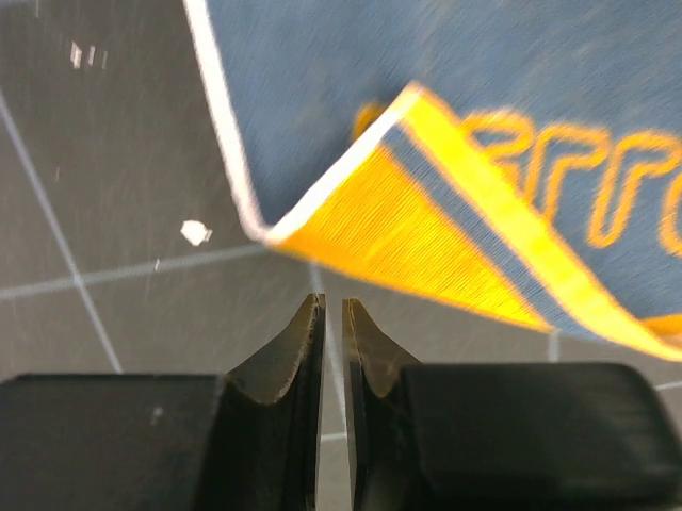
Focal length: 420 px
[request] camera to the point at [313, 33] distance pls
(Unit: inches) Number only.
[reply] 5.9
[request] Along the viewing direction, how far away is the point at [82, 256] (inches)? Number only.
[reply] 7.1
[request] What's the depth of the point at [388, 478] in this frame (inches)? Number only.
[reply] 2.0
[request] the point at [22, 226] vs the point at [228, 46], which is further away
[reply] point at [22, 226]
